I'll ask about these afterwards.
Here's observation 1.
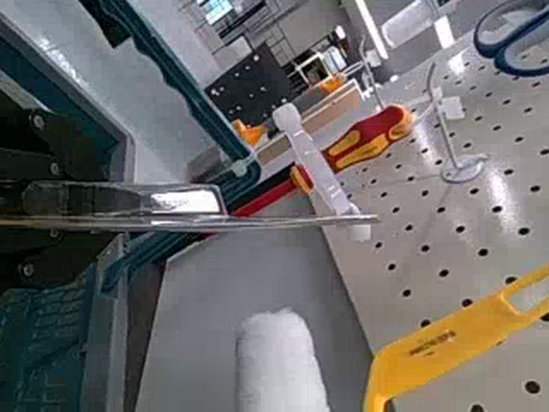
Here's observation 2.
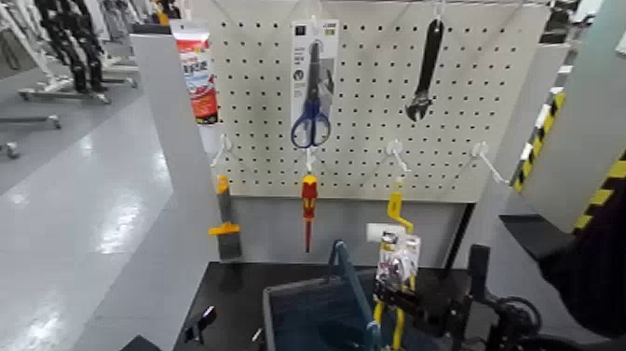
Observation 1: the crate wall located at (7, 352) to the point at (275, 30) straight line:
5.663 metres.
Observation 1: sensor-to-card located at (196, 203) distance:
0.119 metres.
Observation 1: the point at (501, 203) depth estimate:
0.274 metres.
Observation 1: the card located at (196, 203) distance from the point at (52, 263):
0.045 metres.
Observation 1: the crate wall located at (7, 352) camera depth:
0.244 metres.
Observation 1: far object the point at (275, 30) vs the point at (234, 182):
The point at (275, 30).
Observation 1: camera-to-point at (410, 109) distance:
0.449 metres.
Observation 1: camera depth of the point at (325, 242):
0.402 metres.
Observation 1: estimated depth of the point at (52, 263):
0.106 metres.
